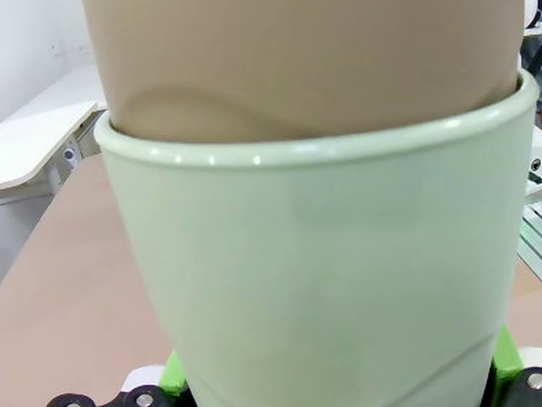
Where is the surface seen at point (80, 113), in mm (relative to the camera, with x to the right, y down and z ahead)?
(-567, -258, 1394)

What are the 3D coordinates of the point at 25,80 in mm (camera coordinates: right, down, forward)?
(-1414, -677, 2564)

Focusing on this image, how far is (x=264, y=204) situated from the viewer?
62mm

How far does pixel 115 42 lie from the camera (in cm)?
6.5

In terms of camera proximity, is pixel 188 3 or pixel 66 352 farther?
pixel 66 352

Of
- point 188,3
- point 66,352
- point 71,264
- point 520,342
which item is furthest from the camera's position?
point 71,264

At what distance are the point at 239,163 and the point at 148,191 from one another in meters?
0.016

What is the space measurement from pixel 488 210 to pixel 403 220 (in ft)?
0.051

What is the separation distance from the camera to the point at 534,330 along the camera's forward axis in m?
0.370

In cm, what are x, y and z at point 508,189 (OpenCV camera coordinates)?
(3.5, -0.2, 6.9)

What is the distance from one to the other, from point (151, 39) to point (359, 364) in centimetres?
5.6

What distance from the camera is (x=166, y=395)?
0.326 feet

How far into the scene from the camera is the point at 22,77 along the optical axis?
8.309 ft

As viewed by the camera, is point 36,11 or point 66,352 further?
point 36,11

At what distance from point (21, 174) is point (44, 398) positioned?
0.737m

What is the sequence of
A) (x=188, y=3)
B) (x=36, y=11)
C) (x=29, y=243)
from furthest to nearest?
(x=36, y=11), (x=29, y=243), (x=188, y=3)

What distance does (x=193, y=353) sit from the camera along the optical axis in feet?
0.278

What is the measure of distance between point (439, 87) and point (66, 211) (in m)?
0.775

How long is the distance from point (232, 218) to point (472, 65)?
0.037m

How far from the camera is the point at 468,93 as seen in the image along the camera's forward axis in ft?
0.201

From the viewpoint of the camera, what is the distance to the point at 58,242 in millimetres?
664

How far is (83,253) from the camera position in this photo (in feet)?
2.054

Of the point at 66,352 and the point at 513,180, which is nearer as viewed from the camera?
the point at 513,180
